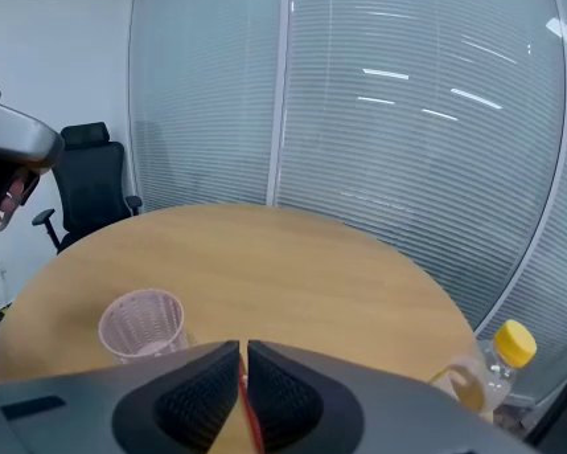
Quick one: depth of pixel x=165, y=215? Tell me briefly.
=> Roughly 60.7 cm.
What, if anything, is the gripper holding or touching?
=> A thin red object is visible between the gripper's dark fingers, and it appears to be held there.
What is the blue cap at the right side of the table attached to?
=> The cap is yellow, not blue; it's on a clear plastic bottle.
What's the z-distance of the spot seen at x=142, y=322 from the camera? Tell me briefly.
=> 18.3 cm from the camera.
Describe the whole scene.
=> A robot gripper with dark fingers reaches over a rounded wooden table in an office-like room. A pale pink perforated basket sits on the left of the table and a clear bottle with a yellow cap is on the right. Behind the table are a black office chair, a white wall and glass panels with horizontal blinds or stripes.
